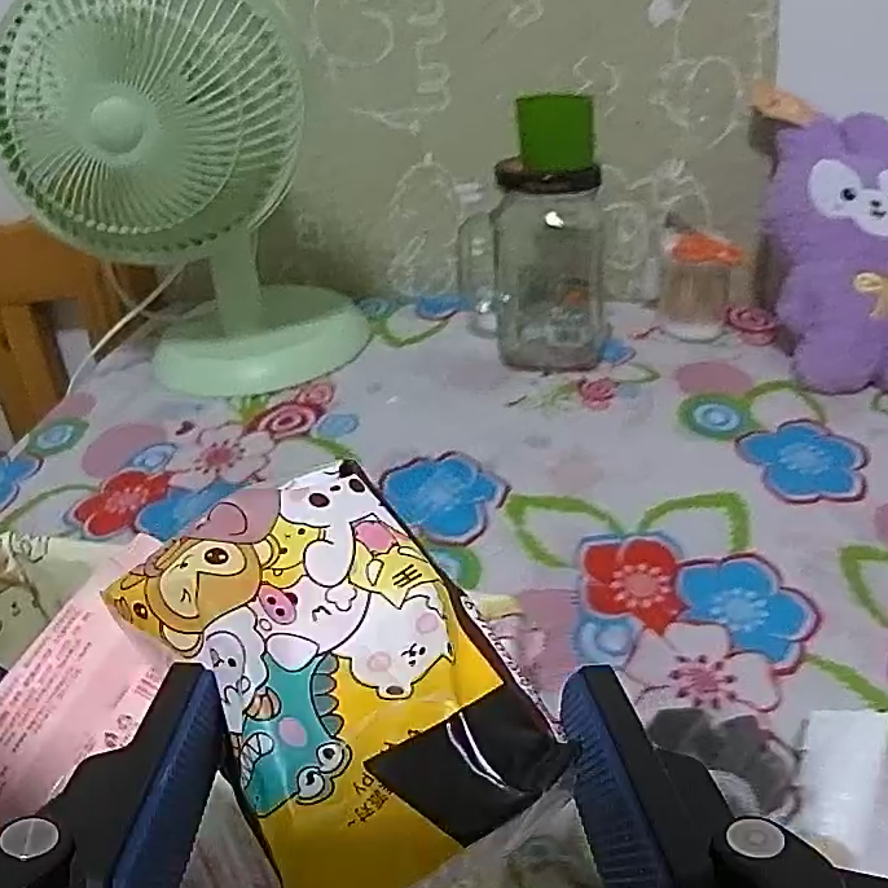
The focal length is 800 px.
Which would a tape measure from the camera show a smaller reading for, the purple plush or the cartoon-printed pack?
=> the cartoon-printed pack
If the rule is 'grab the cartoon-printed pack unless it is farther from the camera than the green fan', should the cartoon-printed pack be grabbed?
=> yes
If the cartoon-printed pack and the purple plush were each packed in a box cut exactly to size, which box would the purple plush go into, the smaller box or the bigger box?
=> the bigger box
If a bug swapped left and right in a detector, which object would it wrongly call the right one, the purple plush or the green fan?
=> the green fan
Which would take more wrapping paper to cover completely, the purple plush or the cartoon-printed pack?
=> the purple plush
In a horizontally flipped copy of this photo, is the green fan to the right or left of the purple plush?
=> right
